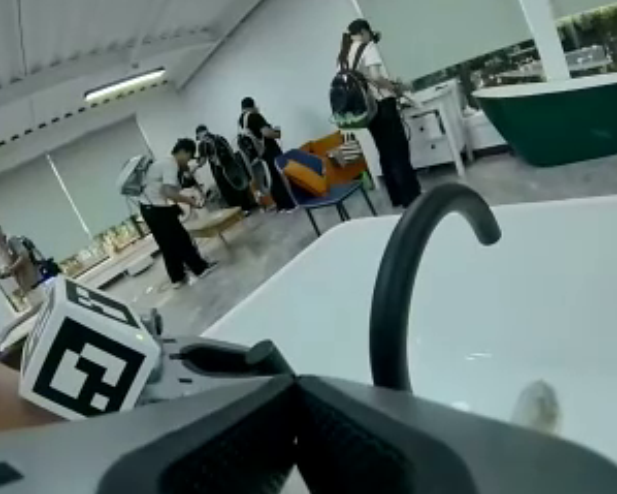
Looking at pixel (186, 112) and pixel (463, 73), the one further back is pixel (186, 112).
Pixel (250, 358) sits twenty-seven centimetres from the camera.
For pixel (199, 280) versus pixel (382, 100), the deeper object is pixel (199, 280).
Along the camera's viewing axis, pixel (275, 251) is two hundred eighty-six centimetres out.
The distance from the camera to pixel (469, 48) is two hundred thirty-seven centimetres.
The vector from pixel (382, 100) to pixel (199, 280) has a length of two hundred thirty-three centimetres.
